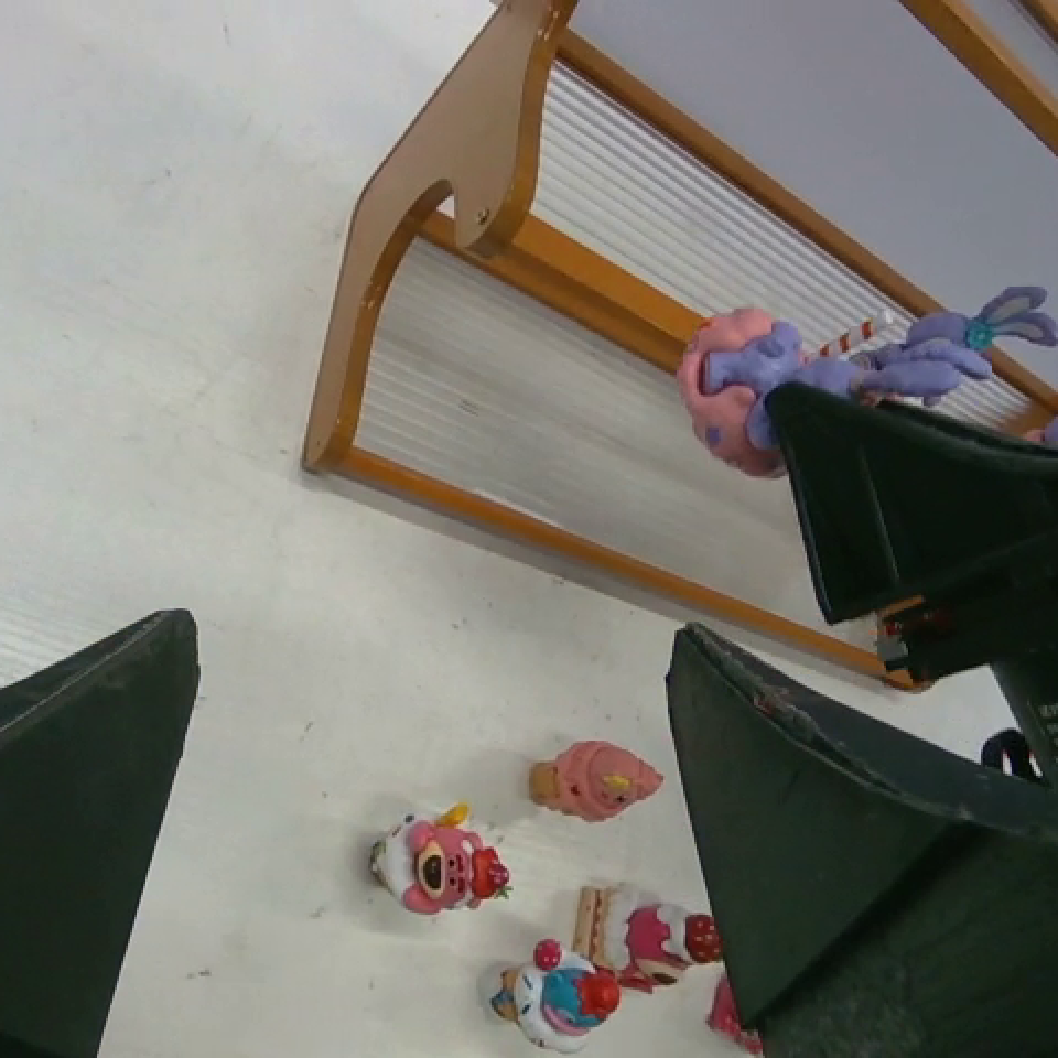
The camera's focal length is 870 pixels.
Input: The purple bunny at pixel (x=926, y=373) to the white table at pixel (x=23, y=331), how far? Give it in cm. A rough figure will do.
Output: 42 cm
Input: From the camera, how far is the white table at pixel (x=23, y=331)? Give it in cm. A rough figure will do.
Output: 38 cm
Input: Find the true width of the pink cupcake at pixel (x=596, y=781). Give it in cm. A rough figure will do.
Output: 4 cm
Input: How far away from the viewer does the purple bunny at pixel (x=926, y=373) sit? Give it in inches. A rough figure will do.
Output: 17 in
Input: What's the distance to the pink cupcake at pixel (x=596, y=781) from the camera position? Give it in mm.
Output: 397 mm
